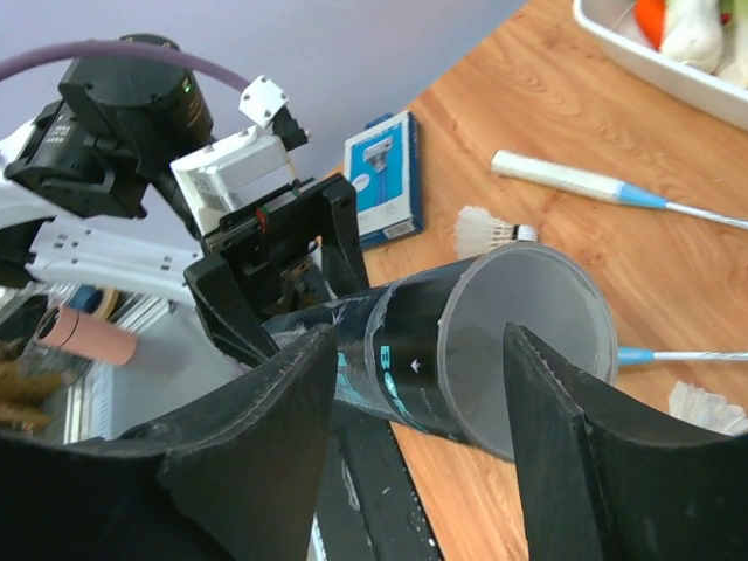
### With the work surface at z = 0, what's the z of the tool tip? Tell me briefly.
To bring its tips level with the work surface, the hand must descend 0.341 m.

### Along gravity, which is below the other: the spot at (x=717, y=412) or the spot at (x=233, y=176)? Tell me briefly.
Of the spot at (x=717, y=412) and the spot at (x=233, y=176), the spot at (x=717, y=412) is lower.

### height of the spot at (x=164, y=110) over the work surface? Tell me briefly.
Measured up from the work surface, the spot at (x=164, y=110) is at 0.361 m.

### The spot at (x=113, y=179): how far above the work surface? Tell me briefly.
Measured up from the work surface, the spot at (x=113, y=179) is at 0.340 m.

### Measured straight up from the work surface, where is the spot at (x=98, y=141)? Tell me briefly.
The spot at (x=98, y=141) is 0.360 m above the work surface.

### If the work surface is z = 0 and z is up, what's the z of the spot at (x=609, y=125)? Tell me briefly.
Measured up from the work surface, the spot at (x=609, y=125) is at 0.000 m.

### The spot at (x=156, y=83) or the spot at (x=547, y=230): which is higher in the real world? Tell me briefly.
Of the spot at (x=156, y=83) and the spot at (x=547, y=230), the spot at (x=156, y=83) is higher.

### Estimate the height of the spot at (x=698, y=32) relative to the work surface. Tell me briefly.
Measured up from the work surface, the spot at (x=698, y=32) is at 0.083 m.

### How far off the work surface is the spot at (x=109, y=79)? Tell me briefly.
Relative to the work surface, the height of the spot at (x=109, y=79) is 0.385 m.

